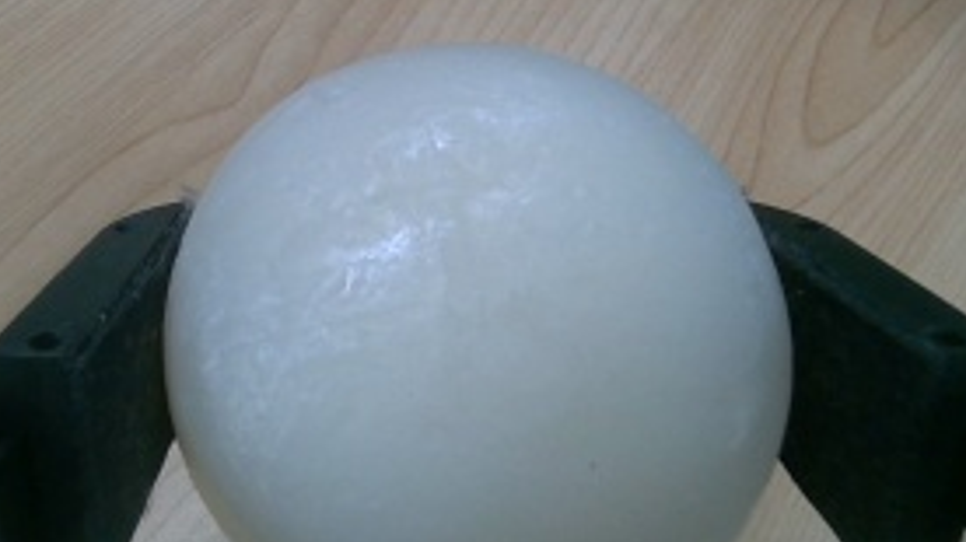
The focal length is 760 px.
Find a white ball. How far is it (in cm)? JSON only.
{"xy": [477, 333], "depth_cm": 6.6}
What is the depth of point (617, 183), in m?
0.073
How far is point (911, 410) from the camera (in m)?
0.067
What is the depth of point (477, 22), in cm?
20.0
